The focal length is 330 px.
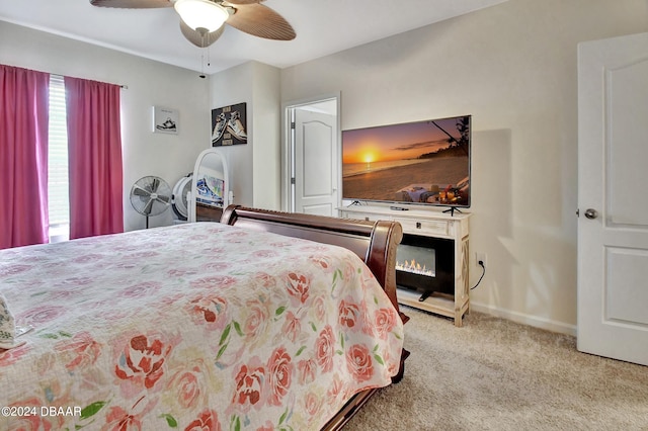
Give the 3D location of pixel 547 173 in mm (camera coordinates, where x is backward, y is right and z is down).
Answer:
(-2453, 1658, -312)

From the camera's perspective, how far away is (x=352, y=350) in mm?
1445

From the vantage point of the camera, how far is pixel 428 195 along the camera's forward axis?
2832mm

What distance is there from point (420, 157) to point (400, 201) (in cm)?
43

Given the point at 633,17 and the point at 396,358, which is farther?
the point at 633,17

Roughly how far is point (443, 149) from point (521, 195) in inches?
27.3

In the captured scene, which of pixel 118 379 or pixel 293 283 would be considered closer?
pixel 118 379

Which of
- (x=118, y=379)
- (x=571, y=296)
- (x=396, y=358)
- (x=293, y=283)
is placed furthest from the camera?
(x=571, y=296)

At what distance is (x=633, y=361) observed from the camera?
201 cm

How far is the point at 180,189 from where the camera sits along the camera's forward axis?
3922 millimetres

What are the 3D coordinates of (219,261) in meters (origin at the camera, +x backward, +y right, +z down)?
(-1.40, -0.44, 0.20)

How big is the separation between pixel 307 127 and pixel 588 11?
9.60 feet

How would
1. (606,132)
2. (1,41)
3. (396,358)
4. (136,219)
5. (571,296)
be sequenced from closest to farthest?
(396,358) < (606,132) < (571,296) < (1,41) < (136,219)

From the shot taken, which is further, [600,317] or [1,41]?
[1,41]

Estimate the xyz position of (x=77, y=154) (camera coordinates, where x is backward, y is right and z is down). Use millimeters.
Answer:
(-3285, -2452, -609)

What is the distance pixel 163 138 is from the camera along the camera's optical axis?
4.02m

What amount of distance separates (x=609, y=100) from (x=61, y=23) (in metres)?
4.34

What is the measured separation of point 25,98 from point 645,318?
5.01 meters

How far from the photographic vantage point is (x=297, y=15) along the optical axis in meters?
2.82

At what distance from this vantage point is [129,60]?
3670mm

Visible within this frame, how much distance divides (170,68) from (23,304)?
3.82m

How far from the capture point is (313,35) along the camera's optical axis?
321cm

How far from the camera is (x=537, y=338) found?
7.77 feet
